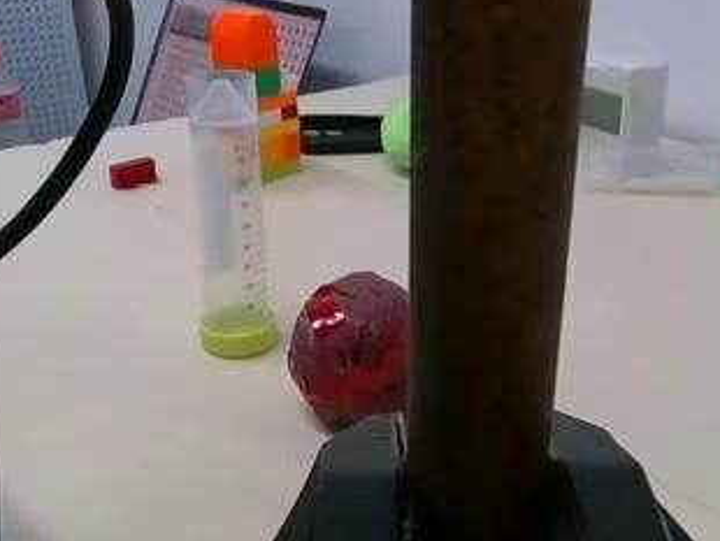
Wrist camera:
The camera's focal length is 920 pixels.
Q1. Along the viewing direction, how far away is the spot at pixel (x=570, y=135)?
A) 2.7 in
B) 1.3 in
A1. A)

Q2. Along the viewing direction, how far away is the spot at pixel (x=702, y=470)?
A) 7.0 in
B) 3.7 in
C) 2.0 in
D) 13.0 in
A2. D)

Q3. Along the viewing direction, how far away is the spot at pixel (x=644, y=166)?
A) 25.2 in
B) 41.7 in
A3. A)

